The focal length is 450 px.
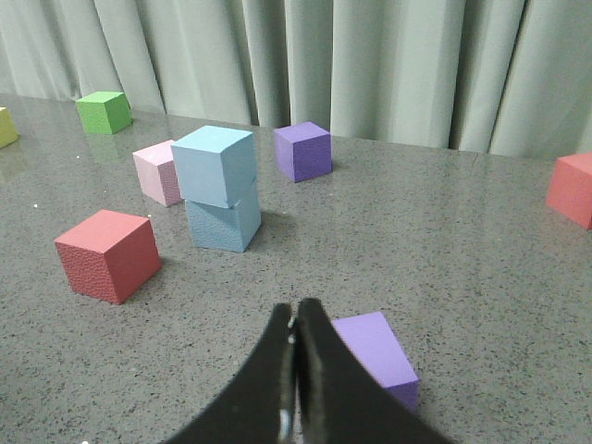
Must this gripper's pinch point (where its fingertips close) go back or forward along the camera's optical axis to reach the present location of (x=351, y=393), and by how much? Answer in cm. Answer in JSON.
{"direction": "back", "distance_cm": 4.4}

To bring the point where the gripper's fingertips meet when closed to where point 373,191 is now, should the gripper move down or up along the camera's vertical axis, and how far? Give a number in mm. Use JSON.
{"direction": "up", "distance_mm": 57}

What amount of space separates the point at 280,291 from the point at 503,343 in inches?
7.61

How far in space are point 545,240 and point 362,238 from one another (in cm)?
19.0

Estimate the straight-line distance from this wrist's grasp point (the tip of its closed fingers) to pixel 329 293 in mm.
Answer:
315

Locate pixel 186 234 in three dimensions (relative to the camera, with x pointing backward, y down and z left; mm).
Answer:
(-530, 27, 124)

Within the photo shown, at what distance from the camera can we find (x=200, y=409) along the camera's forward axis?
0.328 metres

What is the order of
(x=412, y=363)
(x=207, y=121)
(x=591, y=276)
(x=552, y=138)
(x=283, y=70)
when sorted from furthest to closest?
(x=207, y=121) → (x=283, y=70) → (x=552, y=138) → (x=591, y=276) → (x=412, y=363)

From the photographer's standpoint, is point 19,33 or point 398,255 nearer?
point 398,255

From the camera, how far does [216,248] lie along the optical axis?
49.8 centimetres

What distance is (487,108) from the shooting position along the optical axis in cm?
65.4

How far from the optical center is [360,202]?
0.572m

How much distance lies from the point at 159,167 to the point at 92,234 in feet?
0.506

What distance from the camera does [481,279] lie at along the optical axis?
43.2 cm

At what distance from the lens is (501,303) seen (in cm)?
40.3

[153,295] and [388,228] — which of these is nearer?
[153,295]

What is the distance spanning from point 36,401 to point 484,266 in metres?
0.402

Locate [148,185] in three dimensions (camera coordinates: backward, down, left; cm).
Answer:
(-60.2, -3.4, 19.1)

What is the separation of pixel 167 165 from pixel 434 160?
14.78 inches

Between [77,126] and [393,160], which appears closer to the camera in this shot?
[393,160]

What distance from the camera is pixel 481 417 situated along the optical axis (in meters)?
0.310

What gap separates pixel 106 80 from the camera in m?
0.951

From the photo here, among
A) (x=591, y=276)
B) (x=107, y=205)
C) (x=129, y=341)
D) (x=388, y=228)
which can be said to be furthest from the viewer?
(x=107, y=205)

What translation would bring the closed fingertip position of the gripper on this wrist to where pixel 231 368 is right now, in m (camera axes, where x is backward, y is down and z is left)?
(-0.241, 0.091, 0.051)

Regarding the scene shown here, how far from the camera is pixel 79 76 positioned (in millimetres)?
996

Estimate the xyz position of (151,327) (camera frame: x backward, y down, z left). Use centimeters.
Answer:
(-40.1, 10.2, 12.4)

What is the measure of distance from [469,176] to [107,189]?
0.499m
